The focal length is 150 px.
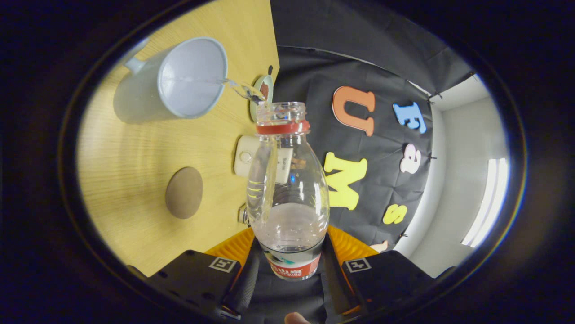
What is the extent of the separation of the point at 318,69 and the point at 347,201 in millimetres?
957

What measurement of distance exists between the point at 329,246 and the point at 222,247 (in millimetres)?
86

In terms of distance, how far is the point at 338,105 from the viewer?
768 millimetres

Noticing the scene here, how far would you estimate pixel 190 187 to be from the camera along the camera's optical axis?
254 mm

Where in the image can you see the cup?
(179, 81)

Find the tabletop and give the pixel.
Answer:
(134, 162)

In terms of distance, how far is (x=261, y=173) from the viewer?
0.091 meters

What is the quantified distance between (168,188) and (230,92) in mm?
312

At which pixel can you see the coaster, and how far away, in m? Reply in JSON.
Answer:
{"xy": [184, 192], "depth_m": 0.236}

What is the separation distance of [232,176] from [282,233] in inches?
16.59

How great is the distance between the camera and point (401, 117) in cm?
83.6

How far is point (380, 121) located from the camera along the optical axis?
81.6 cm

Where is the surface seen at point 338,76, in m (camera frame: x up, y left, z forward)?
(0.664, -0.300, 0.734)

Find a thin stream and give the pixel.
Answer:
(242, 90)

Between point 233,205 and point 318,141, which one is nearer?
point 233,205

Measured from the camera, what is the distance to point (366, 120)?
31.58 inches

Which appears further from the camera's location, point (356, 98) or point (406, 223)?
point (406, 223)

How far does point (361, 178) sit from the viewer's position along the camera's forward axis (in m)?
0.835

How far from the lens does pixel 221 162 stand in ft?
1.252

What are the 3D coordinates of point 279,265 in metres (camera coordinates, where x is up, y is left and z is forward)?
(-0.102, 0.011, 0.106)
